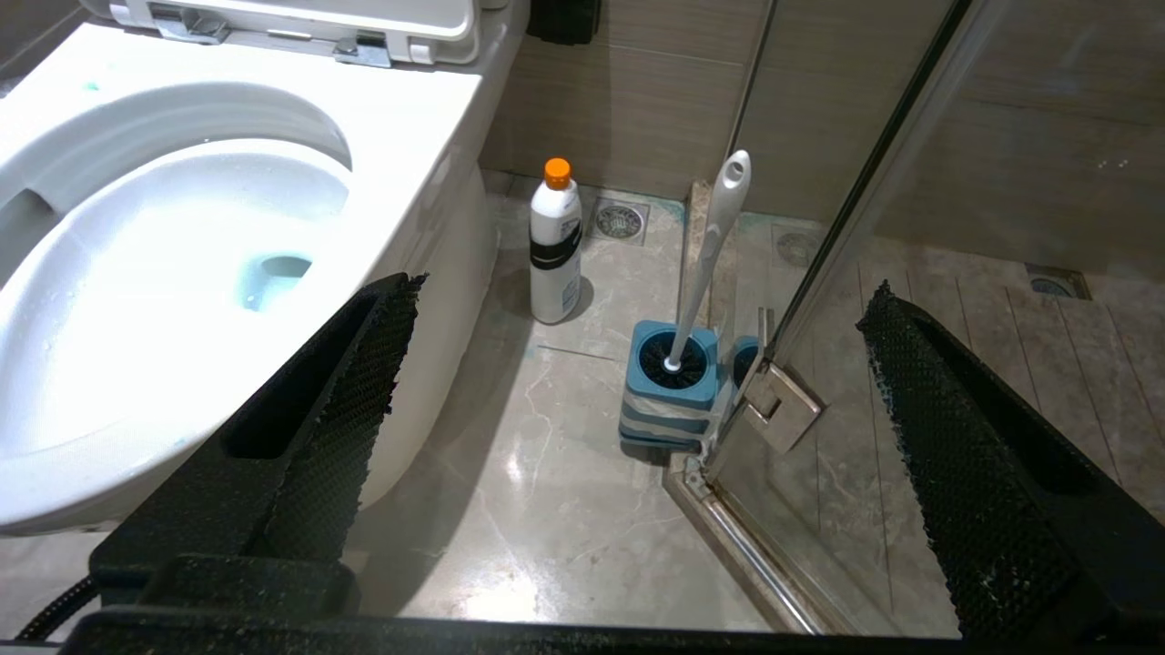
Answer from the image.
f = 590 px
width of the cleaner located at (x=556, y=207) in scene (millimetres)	68
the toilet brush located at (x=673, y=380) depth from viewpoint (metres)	0.659
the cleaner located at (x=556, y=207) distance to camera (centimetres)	72.1
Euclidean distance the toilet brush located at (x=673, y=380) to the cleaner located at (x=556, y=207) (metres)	0.255
